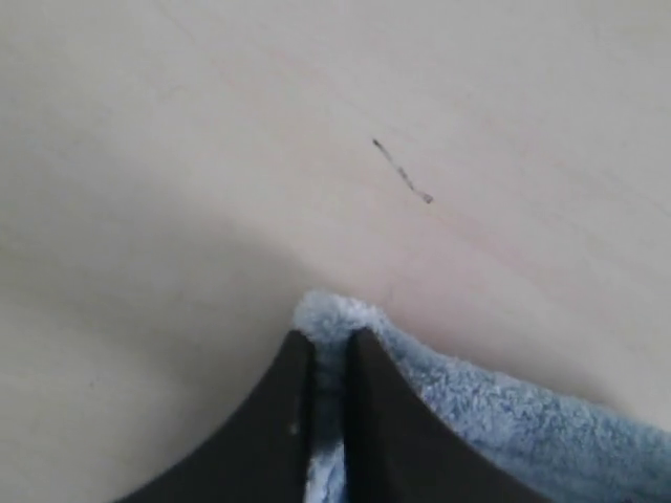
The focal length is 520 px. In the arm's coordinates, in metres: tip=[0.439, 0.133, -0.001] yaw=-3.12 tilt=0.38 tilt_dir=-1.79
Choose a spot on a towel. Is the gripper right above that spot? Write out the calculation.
Towel: pixel (569, 447)
Where the gripper would land: (331, 364)
Gap right in the image ≈ 0.050 m
Gap up in the image ≈ -0.014 m
Image right, in the arm's axes = (cos(yaw), sin(yaw)) = (cos(-3.12), sin(-3.12)) = (-1.000, -0.022)
Image up, in the arm's axes = (-sin(yaw), cos(yaw)) = (0.022, -1.000)
Move = gap right × image right + gap up × image up = 0.050 × (-1.000, -0.022) + (-0.014) × (0.022, -1.000) = (-0.050, 0.013) m
Goal = tip + move = (0.439, 0.133) + (-0.050, 0.013) = (0.389, 0.146) m
Length of the move = √((-0.050)² + 0.013²) = 0.052 m
Lined up (within 0.02 m)? 0.052 ≥ 0.02, so no
